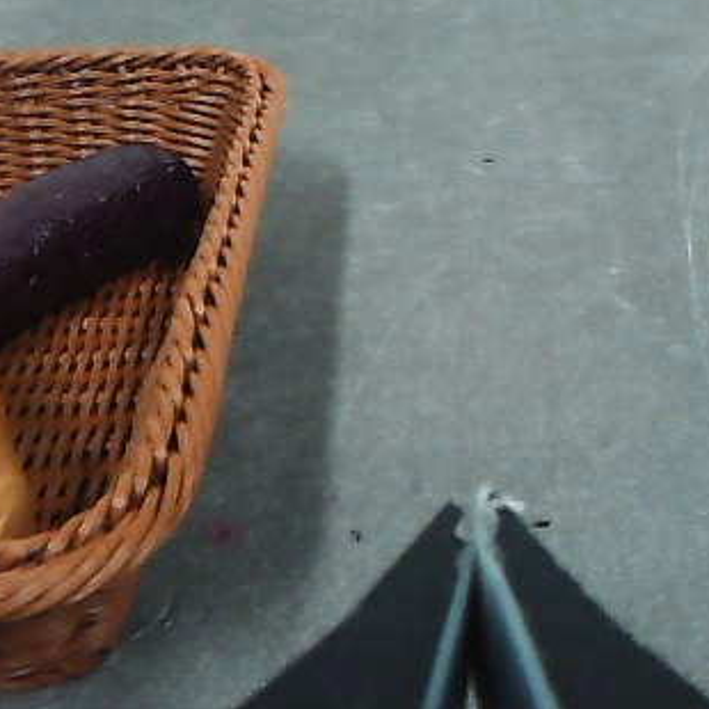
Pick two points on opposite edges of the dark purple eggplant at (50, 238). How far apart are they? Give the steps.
Real size ≈ 4.2 cm
Opposite edges: (24, 183), (80, 298)
Size in the image = √((80 - 24)² + (298 - 183)²) = 128 px
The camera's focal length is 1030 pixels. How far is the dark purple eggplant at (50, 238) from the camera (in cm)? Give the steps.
Depth = focal length · real size / size in the image = 1030 · 4.2 / 128 = 33.8 cm
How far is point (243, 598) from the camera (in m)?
0.272
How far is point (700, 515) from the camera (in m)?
0.299
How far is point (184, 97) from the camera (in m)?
0.410
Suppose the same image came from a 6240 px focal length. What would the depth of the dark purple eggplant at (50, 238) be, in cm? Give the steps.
Depth = focal length · real size / size in the image = 6240 · 4.2 / 128 = 204.8 cm
